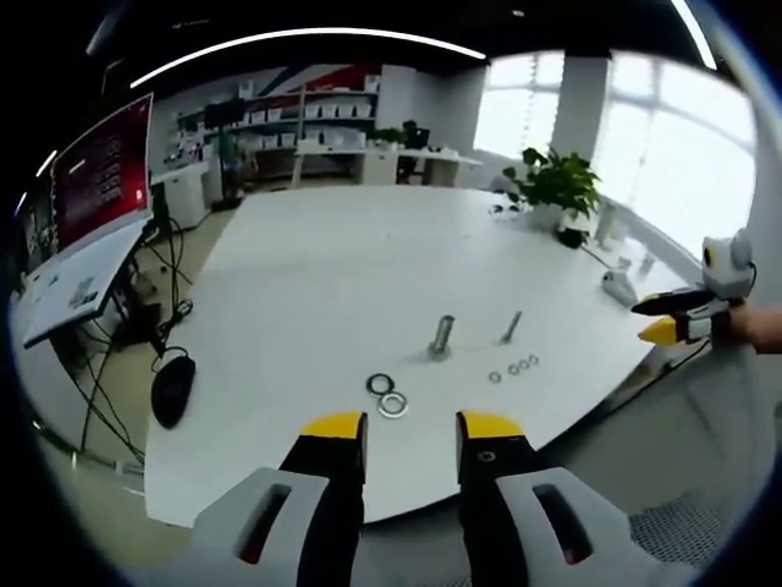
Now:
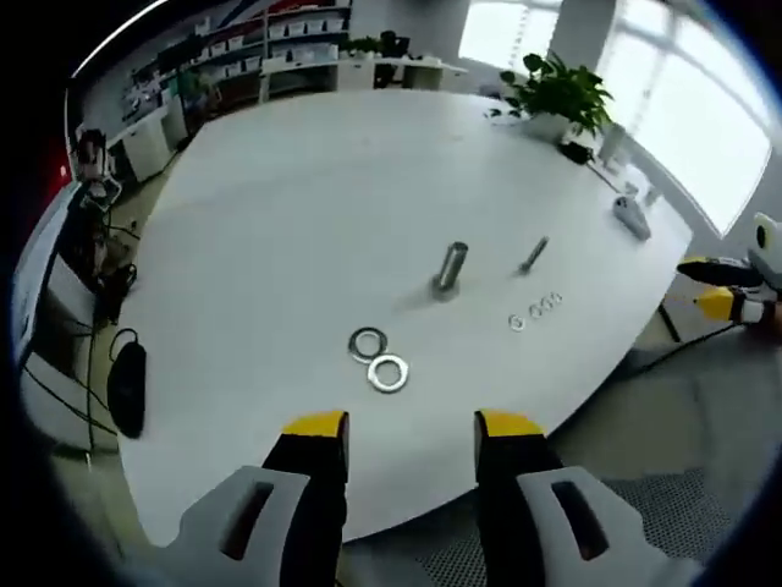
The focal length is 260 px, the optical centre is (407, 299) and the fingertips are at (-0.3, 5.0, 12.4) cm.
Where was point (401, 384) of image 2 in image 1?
[403, 414]
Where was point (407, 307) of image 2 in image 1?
[409, 364]
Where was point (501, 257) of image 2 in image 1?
[487, 330]
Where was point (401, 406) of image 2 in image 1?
[403, 428]
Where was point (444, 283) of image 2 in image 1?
[438, 347]
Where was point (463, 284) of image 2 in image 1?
[454, 349]
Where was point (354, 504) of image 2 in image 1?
[368, 503]
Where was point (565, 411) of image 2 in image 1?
[536, 444]
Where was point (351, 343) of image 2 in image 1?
[367, 383]
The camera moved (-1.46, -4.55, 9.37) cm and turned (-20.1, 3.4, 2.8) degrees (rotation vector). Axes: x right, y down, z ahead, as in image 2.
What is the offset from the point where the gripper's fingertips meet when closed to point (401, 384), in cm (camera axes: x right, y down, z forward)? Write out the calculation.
Same point in image 1: (403, 414)
Lens distortion: too large to triangulate
Depth ≈ 21.7 cm
Right of the camera ≈ -0.6 cm
Down from the camera ≈ 7.5 cm
From the fingertips = (right, down, depth) − fingertips = (-0.6, 7.5, 21.7) − (-0.3, 5.0, 12.4) = (-0.3, 2.5, 9.3) cm
If I closed now, would that point be between the fingertips? no
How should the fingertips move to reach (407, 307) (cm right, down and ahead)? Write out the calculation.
Same point in image 1: (409, 364)
Lens distortion: small
Without the rotation = (409, 364) rotated by (20.1, -3.4, -2.8) degrees = (394, 272)
Disparity in y = 272 − 307 = -35 px
Pixels from centre = 272 − 299 = -27 px
Depth = (focal length × move down − pixels from centre × move ahead) ÷ disparity = (260 × (-4.55) − (-27) × 9.37) ÷ (-35) = (-1183 − (-252.99)) ÷ (-35) = -930.01 ÷ (-35) = 26.6 cm
Right of the camera = (x − centre x) × depth ÷ focal length = (407 − 407) × 26.6 ÷ 260 = 0.0 cm
Down from the camera = (y − centre y) × depth ÷ focal length = (307 − 299) × 26.6 ÷ 260 = 0.8 cm
From the fingertips = (right, down, depth) − fingertips = (0.0, 0.8, 26.6) − (-0.3, 5.0, 12.4) = (0.3, -4.2, 14.2) cm
If I closed now, would that point be between the fingertips? no
